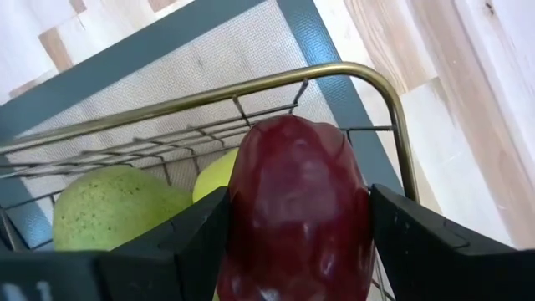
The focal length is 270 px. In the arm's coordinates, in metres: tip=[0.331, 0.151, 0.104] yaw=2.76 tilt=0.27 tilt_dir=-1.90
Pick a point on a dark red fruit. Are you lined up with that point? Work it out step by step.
Dark red fruit: pixel (292, 218)
Going straight down, the gripper lands at: (296, 198)
Gap right in the image ≈ -0.002 m
Gap up in the image ≈ -0.002 m
Image right, in the arm's axes = (cos(yaw), sin(yaw)) = (cos(2.76), sin(2.76)) = (-0.928, 0.372)
Image up, in the arm's axes = (-sin(yaw), cos(yaw)) = (-0.372, -0.928)
Move = gap right * image right + gap up * image up = -0.002 * (-0.928, 0.372) + (-0.002) * (-0.372, -0.928) = (0.003, 0.001) m
New position = tip + move = (0.331, 0.151) + (0.003, 0.001) = (0.334, 0.152) m
Distance to move = sqrt(0.003^2 + 0.001^2) = 0.003 m
Lined up (within 0.02 m)? 0.003 < 0.02, so yes
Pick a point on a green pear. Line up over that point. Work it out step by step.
Green pear: pixel (109, 210)
Going straight down, the gripper lands at: (296, 198)
Gap right in the image ≈ -0.102 m
Gap up in the image ≈ -0.018 m
Image right, in the arm's axes = (cos(yaw), sin(yaw)) = (cos(2.76), sin(2.76)) = (-0.928, 0.372)
Image up, in the arm's axes = (-sin(yaw), cos(yaw)) = (-0.372, -0.928)
Move = gap right * image right + gap up * image up = -0.102 * (-0.928, 0.372) + (-0.018) * (-0.372, -0.928) = (0.101, -0.021) m
New position = tip + move = (0.331, 0.151) + (0.101, -0.021) = (0.432, 0.130) m
Distance to move = sqrt(0.101^2 + (-0.021)^2) = 0.103 m
Lined up already (within 0.02 m)? 0.103 >= 0.02, so no
